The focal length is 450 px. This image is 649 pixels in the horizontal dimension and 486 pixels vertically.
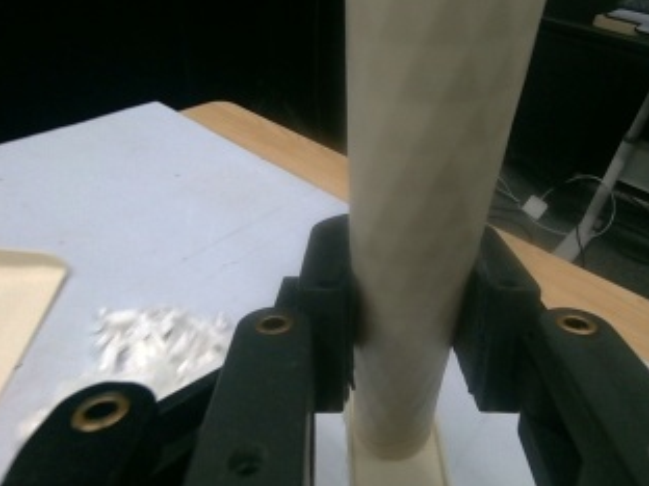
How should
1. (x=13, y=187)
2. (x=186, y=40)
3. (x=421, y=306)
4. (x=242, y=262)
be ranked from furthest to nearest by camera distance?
(x=186, y=40) > (x=13, y=187) > (x=242, y=262) > (x=421, y=306)

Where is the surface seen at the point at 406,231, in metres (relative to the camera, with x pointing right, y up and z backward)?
(0.013, 0.002, -0.071)

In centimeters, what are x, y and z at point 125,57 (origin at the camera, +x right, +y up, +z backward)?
(-51.8, 49.0, -123.0)

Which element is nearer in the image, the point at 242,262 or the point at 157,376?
the point at 157,376

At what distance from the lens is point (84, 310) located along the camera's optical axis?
12.44 inches

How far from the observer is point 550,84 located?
153.9 cm

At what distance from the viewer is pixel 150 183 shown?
442 millimetres

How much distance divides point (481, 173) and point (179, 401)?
0.06m

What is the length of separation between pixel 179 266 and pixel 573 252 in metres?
1.47

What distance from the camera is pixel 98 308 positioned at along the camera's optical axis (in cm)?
31.8

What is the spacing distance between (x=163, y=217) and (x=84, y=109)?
99.4 centimetres

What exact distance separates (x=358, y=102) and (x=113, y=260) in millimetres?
336

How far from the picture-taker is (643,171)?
133.1 centimetres

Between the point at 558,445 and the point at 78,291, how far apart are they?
1.097ft

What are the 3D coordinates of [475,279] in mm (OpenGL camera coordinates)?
(28, -7, -81)

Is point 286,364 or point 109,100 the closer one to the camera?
point 286,364

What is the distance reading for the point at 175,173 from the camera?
1.499 ft

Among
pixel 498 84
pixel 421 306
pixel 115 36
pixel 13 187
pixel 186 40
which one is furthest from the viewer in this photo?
pixel 186 40

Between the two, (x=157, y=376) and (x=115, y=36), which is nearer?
(x=157, y=376)

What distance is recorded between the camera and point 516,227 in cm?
157.7

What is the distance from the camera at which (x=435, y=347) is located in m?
0.09

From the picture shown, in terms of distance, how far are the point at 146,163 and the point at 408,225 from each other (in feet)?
1.48

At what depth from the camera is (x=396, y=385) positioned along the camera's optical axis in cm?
9.9
